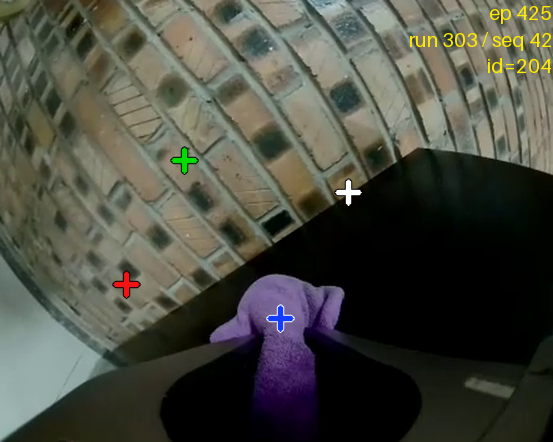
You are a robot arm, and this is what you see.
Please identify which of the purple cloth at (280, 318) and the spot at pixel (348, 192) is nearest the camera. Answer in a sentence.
The purple cloth at (280, 318) is the nearer one.
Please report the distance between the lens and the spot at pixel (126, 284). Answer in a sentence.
I'd estimate 33.2 centimetres.
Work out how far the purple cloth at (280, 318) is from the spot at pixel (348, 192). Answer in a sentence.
It comes to 22.9 centimetres.
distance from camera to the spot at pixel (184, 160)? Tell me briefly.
24.9 centimetres from the camera.
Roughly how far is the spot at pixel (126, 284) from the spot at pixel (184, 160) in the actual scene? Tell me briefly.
30.3 centimetres
